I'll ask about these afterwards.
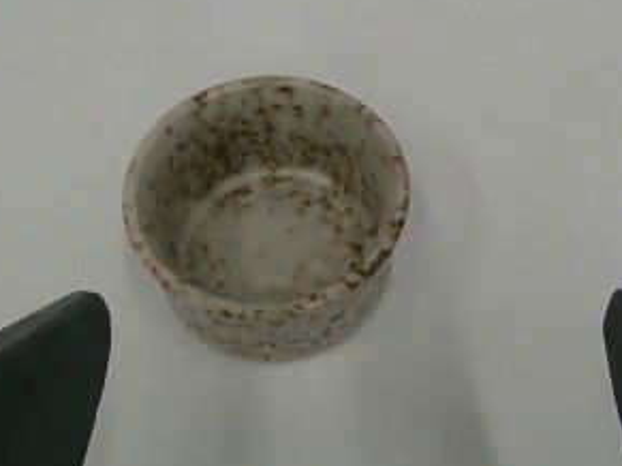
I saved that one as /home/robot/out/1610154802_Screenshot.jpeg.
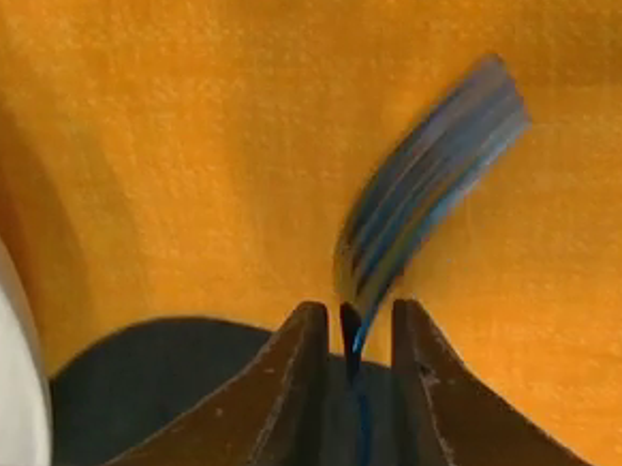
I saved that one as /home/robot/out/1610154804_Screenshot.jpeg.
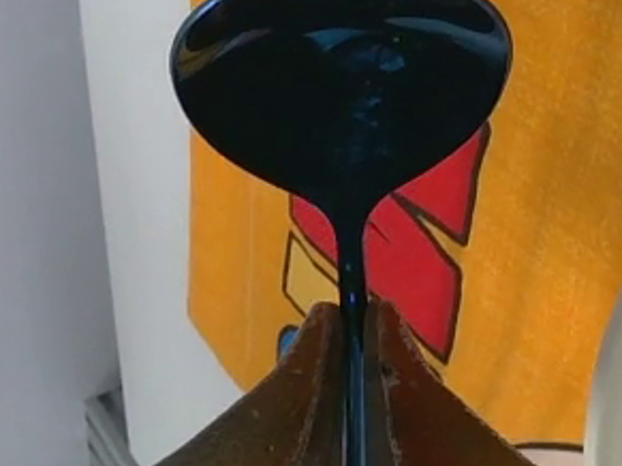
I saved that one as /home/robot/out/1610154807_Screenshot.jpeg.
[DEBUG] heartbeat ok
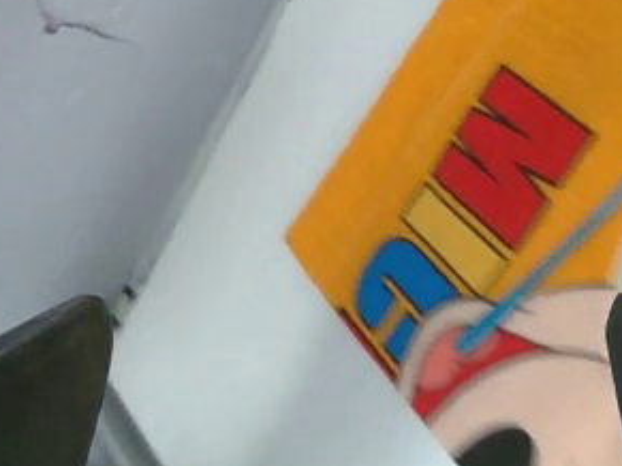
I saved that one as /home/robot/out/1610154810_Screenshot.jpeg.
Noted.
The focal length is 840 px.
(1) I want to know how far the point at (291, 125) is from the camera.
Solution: ~22.7 inches
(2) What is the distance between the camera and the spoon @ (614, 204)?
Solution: ~15.8 inches
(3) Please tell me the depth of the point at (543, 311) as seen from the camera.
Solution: ~16.6 inches
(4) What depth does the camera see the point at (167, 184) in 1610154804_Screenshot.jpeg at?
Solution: ~6.1 inches
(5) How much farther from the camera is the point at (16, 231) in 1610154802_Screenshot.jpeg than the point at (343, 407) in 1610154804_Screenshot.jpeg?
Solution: 3.0 inches
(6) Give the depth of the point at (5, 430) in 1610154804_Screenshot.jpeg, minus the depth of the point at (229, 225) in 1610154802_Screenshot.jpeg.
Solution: -2.8 inches
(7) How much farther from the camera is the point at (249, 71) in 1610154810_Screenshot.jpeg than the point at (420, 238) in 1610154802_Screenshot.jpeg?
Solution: 15.2 inches
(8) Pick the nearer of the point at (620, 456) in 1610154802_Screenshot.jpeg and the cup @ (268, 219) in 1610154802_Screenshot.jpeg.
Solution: The point at (620, 456) in 1610154802_Screenshot.jpeg
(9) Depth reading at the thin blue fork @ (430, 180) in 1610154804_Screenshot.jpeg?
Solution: ~5.7 inches
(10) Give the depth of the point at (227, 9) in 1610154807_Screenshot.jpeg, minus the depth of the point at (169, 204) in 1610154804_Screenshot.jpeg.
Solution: -1.6 inches
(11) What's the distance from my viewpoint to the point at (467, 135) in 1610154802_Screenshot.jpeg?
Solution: ~10.6 inches
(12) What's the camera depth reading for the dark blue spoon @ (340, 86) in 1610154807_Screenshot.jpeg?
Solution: ~4.8 inches
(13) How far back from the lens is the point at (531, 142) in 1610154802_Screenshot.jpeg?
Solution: ~10.5 inches
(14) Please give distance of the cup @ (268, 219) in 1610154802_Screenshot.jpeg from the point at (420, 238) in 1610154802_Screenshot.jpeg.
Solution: ~1.8 inches
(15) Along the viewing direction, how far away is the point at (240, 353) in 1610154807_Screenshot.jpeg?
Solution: ~13.1 inches
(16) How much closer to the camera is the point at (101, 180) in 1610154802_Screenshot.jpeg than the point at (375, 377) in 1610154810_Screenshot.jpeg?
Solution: 9.0 inches
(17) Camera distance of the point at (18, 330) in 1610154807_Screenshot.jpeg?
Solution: ~22.6 inches
